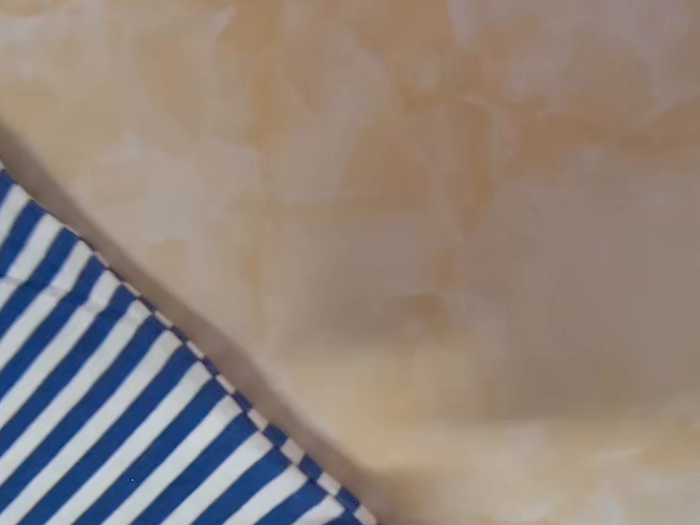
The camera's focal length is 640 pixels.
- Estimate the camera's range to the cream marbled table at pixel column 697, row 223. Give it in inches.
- 4.8 in
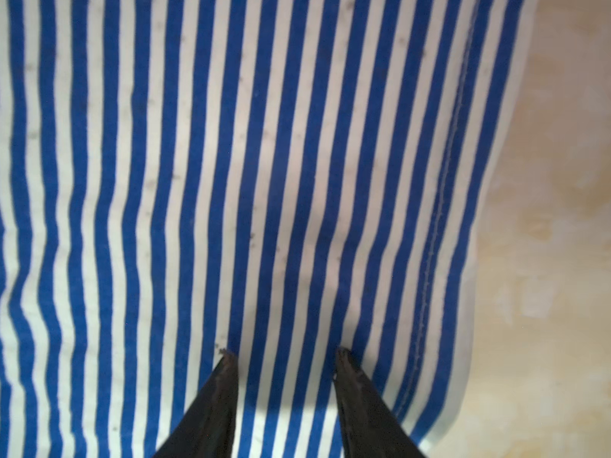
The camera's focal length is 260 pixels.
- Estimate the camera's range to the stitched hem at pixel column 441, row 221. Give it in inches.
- 3.7 in
